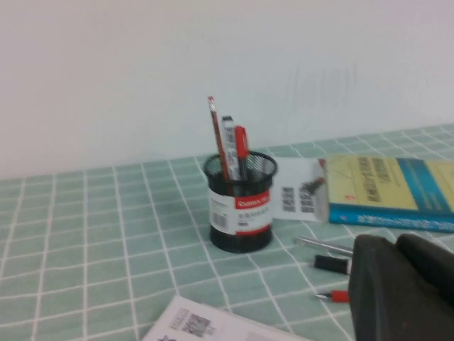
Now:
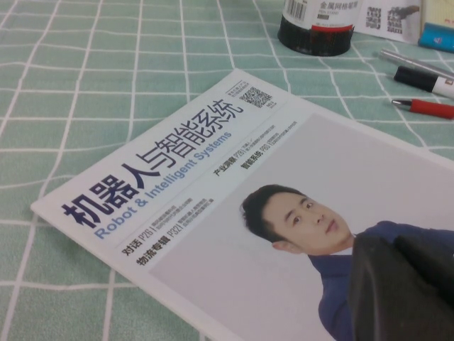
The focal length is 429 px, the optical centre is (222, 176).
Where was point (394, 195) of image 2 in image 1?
out of view
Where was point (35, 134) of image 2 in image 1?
out of view
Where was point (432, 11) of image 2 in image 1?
[334, 189]
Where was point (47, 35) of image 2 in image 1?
[1, 284]
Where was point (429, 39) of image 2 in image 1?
[336, 217]
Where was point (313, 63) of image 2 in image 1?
[244, 263]
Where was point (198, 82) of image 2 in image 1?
[144, 311]
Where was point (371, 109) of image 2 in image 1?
[299, 306]
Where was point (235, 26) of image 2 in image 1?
[172, 234]
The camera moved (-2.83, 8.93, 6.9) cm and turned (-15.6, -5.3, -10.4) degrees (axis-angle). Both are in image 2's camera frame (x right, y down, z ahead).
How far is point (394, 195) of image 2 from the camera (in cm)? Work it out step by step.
Match in image 1: out of view, so can't triangulate
Depth by eye ~ 29.5 cm
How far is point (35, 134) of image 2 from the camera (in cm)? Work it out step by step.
Match in image 1: out of view, so can't triangulate
Depth by eye ~ 33.0 cm
